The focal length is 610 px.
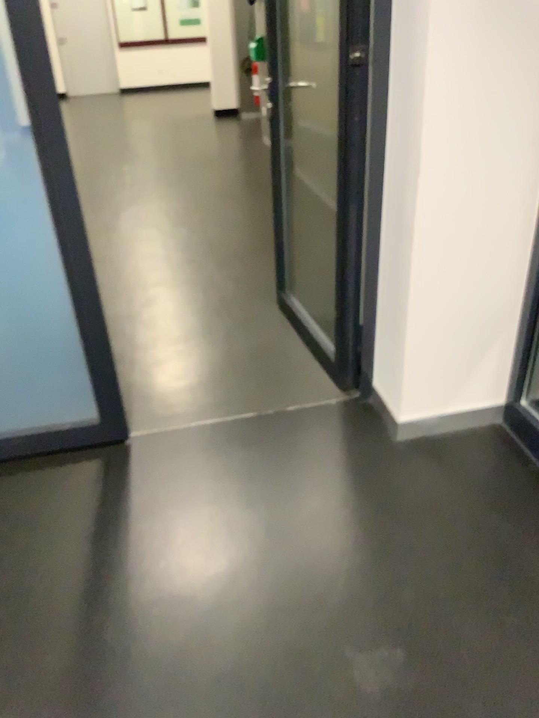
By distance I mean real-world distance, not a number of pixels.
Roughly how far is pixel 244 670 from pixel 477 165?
1471mm

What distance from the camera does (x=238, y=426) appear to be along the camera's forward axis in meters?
2.28

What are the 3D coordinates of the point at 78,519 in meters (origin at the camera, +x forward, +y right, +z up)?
(1.89, -0.59, -0.52)

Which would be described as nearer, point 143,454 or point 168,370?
point 143,454

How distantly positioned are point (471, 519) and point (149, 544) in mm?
960

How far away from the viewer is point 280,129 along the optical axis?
274 cm

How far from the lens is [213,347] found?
9.21ft

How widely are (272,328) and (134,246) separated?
1576 millimetres

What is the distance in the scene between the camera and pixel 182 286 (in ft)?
11.4

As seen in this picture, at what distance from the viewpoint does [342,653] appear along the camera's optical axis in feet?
4.76

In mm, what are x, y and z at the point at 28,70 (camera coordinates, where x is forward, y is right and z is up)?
(1617, -641, 751)

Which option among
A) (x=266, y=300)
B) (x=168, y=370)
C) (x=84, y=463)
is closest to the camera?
(x=84, y=463)

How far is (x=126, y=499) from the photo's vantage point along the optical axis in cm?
196

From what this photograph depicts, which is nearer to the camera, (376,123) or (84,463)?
(376,123)

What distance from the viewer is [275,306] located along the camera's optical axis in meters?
3.17

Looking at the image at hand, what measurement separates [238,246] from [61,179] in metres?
2.25

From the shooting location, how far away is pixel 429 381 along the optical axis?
2.07 metres

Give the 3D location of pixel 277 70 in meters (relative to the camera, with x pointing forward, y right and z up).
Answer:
(2.64, 0.04, 1.23)

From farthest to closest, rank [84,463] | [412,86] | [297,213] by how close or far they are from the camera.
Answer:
[297,213], [84,463], [412,86]

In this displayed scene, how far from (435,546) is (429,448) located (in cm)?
45

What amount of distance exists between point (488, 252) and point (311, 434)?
2.86 feet

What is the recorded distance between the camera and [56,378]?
2318 mm

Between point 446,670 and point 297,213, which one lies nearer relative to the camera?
point 446,670
